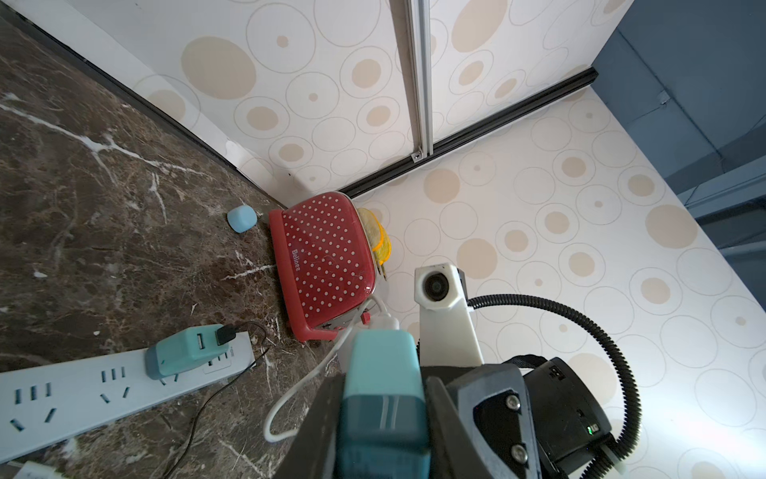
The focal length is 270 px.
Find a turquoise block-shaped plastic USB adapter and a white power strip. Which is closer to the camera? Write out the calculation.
Turquoise block-shaped plastic USB adapter: at (190, 348), depth ~ 21.5 cm
White power strip: at (99, 393), depth ~ 18.7 cm
Compare the depths: 18.7 < 21.5
Closer: white power strip
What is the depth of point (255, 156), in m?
0.620
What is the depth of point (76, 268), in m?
0.229
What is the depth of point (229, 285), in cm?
40.4
